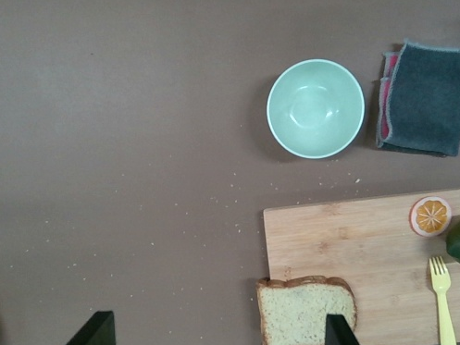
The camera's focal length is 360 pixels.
If the two vertical halves of the frame changed places, would the part of the cutting board @ (354, 246) be found to the right of the centre line?
no

If the goal is to get the green bowl @ (316, 109) farther from the photo's vertical midline, should I tap its left or right side?
left

